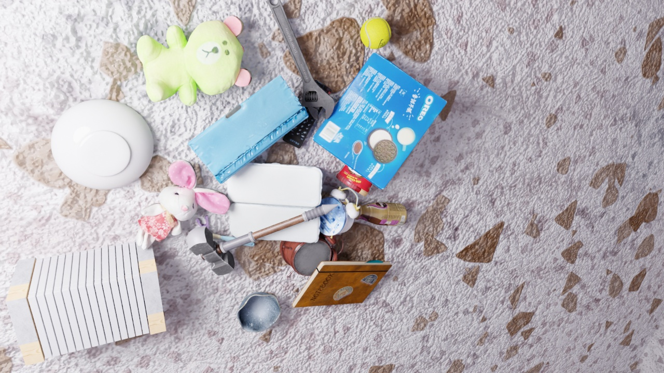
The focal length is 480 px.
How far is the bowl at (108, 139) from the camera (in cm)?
88.6
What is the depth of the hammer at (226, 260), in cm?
103.0
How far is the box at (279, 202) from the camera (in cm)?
104.8
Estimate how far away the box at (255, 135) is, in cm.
96.8
